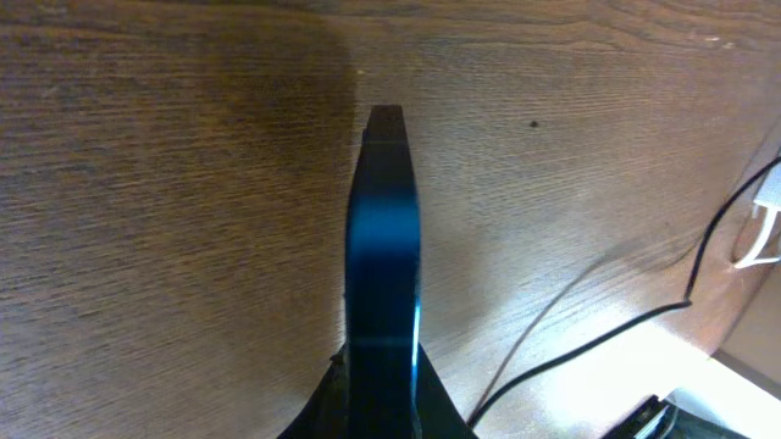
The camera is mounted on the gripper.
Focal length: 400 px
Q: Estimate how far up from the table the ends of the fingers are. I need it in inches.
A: roughly 2 inches
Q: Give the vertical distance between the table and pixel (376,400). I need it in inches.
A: roughly 3 inches
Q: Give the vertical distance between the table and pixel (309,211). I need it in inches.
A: roughly 0 inches
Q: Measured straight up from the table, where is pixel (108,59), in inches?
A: roughly 0 inches
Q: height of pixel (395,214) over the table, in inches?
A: roughly 2 inches
